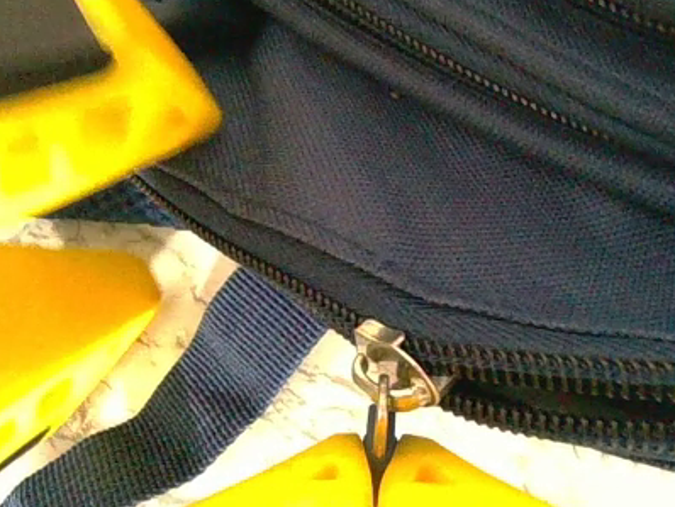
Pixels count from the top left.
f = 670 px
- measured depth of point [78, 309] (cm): 14.2
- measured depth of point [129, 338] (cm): 14.9
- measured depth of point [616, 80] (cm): 9.6
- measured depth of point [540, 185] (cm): 10.6
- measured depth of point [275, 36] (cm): 11.8
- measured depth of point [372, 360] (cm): 10.3
